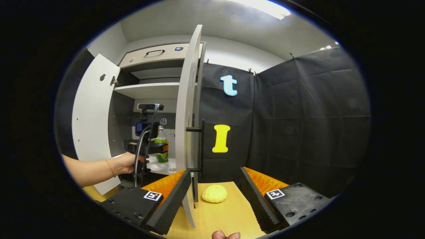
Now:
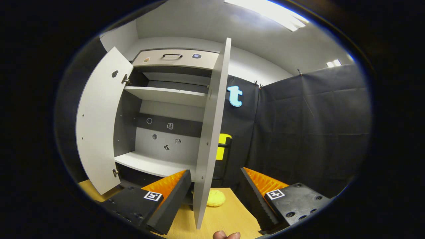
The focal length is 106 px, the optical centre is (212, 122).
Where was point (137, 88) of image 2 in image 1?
[125, 87]
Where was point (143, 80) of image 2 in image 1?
[133, 80]
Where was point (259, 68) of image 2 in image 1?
[253, 57]
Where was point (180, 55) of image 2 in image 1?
[163, 51]
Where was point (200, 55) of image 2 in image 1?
[182, 48]
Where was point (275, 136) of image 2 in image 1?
[276, 123]
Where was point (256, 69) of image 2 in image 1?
[250, 58]
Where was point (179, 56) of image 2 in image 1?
[161, 52]
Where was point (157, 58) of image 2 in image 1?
[141, 57]
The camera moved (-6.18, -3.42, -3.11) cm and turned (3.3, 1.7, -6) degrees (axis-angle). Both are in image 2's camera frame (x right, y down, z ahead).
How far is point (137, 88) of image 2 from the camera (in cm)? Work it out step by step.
In image 1: (125, 87)
Lens distortion: too large to triangulate
Estimated depth ≈ 42.0 cm
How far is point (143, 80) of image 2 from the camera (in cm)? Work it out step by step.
In image 1: (133, 80)
Lens distortion: too large to triangulate
Estimated depth ≈ 58.0 cm
